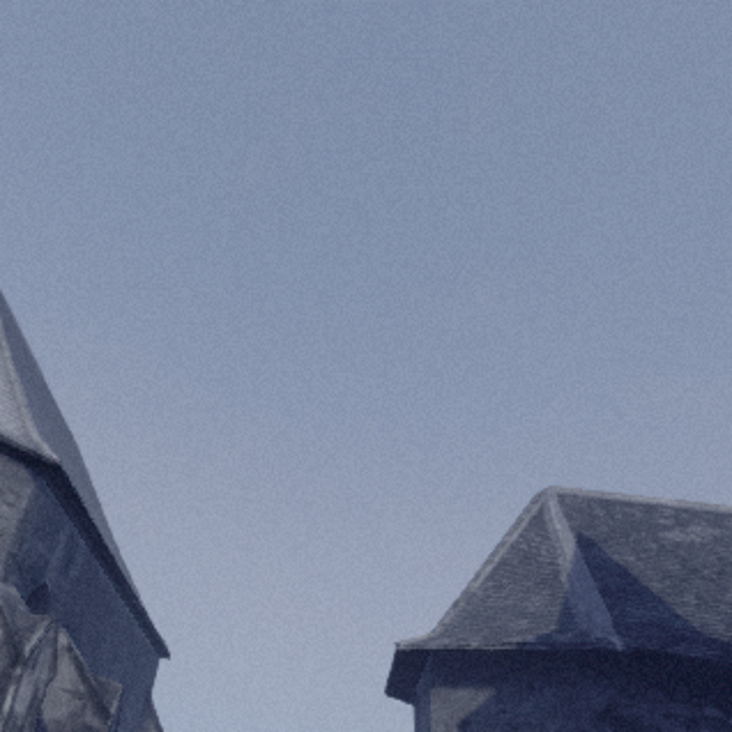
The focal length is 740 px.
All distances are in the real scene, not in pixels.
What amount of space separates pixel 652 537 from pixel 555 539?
6.40ft

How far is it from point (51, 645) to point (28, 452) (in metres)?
2.78

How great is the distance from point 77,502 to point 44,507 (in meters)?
0.78

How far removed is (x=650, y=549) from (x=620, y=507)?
6.22 ft

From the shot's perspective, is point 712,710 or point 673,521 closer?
point 712,710

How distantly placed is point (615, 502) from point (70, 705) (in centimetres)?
1225

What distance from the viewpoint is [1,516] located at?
9357 millimetres

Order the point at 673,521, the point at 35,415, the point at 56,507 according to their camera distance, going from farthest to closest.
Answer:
the point at 673,521, the point at 35,415, the point at 56,507

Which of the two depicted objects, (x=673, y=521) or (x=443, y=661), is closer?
(x=443, y=661)

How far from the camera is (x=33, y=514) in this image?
32.7ft

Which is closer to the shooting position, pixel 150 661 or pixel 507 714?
pixel 507 714

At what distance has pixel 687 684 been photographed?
12131 millimetres

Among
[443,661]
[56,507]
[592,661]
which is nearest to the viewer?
[56,507]

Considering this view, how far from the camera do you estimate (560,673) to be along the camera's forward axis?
12559mm

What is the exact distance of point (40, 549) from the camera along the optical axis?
10286 mm

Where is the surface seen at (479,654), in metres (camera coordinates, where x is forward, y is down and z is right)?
(13.55, 5.23, 1.90)

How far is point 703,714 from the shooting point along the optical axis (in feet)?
39.0

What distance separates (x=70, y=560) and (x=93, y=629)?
218 cm

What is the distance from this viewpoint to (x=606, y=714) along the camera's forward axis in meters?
11.8

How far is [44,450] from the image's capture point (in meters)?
10.3

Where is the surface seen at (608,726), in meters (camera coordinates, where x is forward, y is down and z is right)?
(11.72, 5.49, 3.52)

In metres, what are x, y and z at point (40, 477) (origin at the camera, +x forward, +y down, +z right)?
(10.17, 1.69, -4.84)

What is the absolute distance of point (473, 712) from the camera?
1304cm
